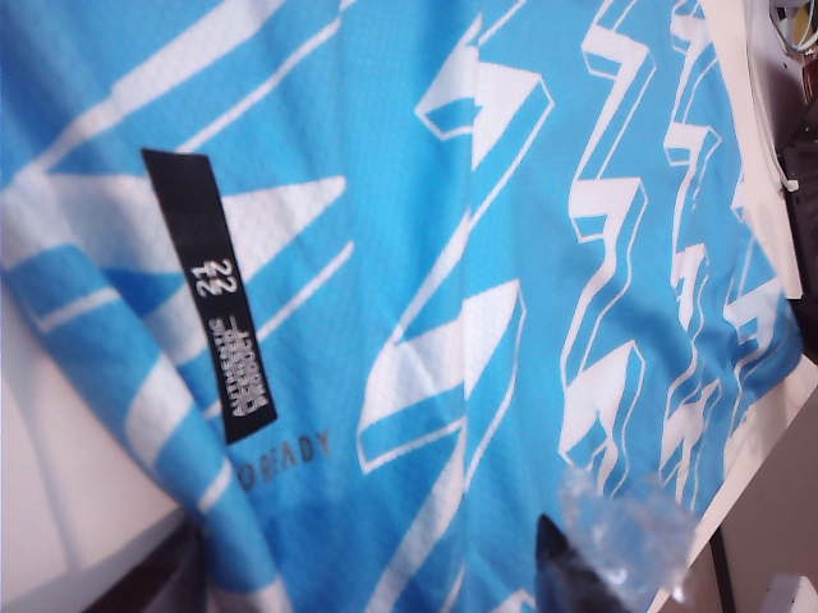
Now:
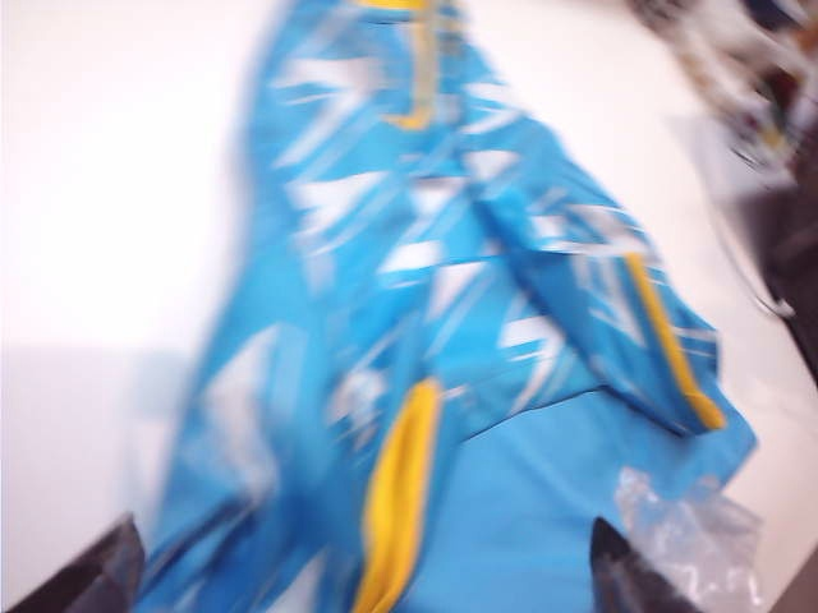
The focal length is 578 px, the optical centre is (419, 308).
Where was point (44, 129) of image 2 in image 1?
out of view
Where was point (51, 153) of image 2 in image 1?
out of view
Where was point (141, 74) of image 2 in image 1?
out of view
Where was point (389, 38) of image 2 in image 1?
out of view
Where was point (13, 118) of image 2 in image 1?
out of view
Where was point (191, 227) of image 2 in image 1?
out of view
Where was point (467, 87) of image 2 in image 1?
out of view
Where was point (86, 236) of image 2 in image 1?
out of view
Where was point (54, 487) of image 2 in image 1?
out of view
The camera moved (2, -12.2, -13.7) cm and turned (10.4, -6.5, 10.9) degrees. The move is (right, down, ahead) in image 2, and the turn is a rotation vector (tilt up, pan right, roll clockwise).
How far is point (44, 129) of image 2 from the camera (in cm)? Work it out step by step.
In image 1: out of view, so can't triangulate
Depth by eye ≈ 24.0 cm
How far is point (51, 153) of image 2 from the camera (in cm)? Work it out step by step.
In image 1: out of view, so can't triangulate
Depth by eye ≈ 23.8 cm
